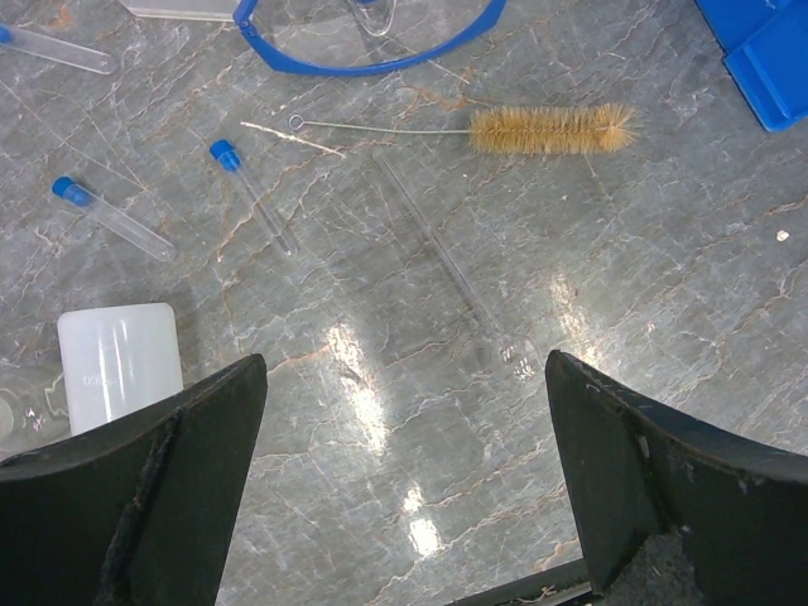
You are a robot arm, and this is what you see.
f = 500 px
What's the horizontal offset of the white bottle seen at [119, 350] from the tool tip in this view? Left by 16.0 cm.
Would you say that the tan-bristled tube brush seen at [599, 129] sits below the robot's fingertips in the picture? No.
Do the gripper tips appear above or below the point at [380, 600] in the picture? Above.
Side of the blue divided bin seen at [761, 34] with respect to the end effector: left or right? Right.
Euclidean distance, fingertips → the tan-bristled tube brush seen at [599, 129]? 20.8 cm.
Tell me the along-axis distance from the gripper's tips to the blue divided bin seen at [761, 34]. 20.6 cm.
